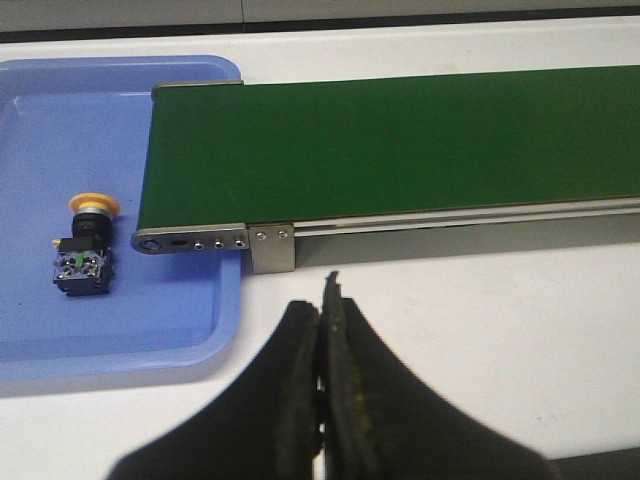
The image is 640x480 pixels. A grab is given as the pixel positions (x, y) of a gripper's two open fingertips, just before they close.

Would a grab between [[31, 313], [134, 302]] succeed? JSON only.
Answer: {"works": false, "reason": "slips"}

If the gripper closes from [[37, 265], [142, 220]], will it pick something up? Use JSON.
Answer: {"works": false, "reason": "blocked"}

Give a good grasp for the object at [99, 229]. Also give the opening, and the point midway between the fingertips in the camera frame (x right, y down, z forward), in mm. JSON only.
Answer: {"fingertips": [[50, 252], [128, 247]], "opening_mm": 60, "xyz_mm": [-188, 27, 402]}

